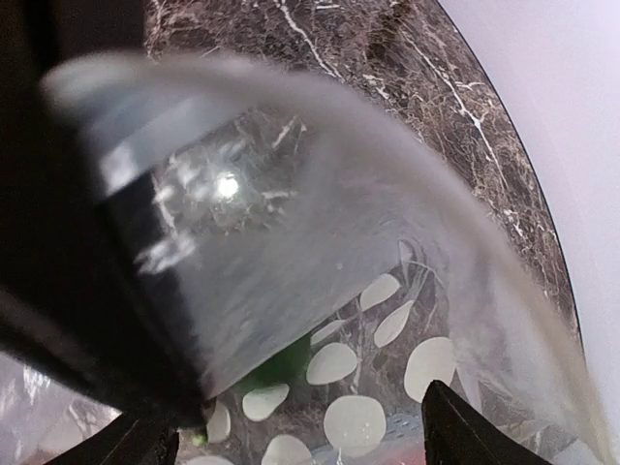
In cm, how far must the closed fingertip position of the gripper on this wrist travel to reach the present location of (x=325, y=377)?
20.1

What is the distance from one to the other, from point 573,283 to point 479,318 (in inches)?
9.08

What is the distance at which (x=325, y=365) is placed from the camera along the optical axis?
281mm

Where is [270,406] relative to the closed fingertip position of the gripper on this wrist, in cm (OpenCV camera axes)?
(-2.7, 9.8, 16.7)

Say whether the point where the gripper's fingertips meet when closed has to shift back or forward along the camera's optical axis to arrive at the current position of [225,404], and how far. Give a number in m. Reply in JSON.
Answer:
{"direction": "forward", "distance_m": 0.159}

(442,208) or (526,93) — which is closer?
(442,208)

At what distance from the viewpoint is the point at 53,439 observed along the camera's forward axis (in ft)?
0.671

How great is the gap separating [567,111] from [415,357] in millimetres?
414

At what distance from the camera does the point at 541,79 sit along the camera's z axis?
38.3cm

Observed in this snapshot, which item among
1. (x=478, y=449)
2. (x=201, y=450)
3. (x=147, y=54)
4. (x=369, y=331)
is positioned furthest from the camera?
(x=147, y=54)

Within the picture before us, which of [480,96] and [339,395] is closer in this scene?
[339,395]

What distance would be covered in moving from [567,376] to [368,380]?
32.7cm

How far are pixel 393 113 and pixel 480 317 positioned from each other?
0.261 m

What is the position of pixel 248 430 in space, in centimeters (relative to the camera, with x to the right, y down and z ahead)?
(-4.5, 17.0, 25.0)

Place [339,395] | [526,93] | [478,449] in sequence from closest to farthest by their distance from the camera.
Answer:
[478,449]
[339,395]
[526,93]

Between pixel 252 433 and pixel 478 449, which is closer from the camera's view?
pixel 478 449

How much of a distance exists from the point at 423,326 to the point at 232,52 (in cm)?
37.7

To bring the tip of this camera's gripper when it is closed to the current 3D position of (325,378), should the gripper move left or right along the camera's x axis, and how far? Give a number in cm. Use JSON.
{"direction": "right", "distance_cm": 2.2}

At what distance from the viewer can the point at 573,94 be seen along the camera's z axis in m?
0.337

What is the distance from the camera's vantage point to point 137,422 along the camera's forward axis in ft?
0.219

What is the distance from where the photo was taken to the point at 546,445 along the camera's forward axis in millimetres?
299

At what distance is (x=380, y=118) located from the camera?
371 mm

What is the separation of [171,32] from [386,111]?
11.36 inches

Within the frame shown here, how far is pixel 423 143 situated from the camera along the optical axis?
37.2 cm

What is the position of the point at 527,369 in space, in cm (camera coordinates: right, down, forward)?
(28.9, 17.4, 33.1)

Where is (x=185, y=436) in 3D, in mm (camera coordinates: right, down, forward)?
(-99, 174, 236)

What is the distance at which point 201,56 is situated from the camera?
1.125 ft
